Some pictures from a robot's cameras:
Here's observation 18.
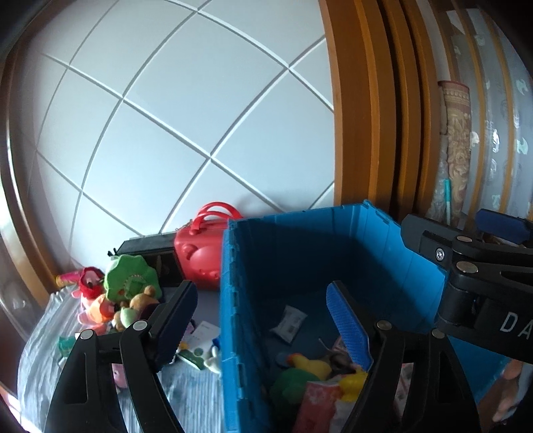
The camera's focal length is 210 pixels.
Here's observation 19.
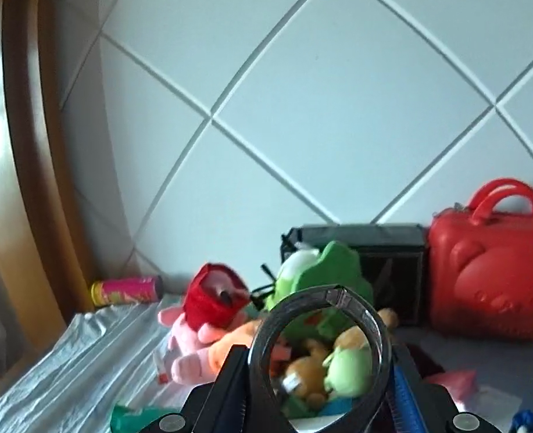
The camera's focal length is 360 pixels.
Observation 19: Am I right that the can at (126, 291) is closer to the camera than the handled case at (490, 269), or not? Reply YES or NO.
NO
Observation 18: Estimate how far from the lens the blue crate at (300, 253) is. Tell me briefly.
Depth: 23.2 in.
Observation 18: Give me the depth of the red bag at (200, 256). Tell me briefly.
It's 24.1 in away.
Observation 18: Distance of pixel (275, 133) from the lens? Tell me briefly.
That's 25.7 in.
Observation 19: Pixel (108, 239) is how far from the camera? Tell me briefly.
It's about 38.5 in away.
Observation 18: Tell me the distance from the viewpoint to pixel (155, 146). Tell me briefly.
24.0 in.
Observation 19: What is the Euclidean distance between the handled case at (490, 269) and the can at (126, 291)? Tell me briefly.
approx 33.3 in
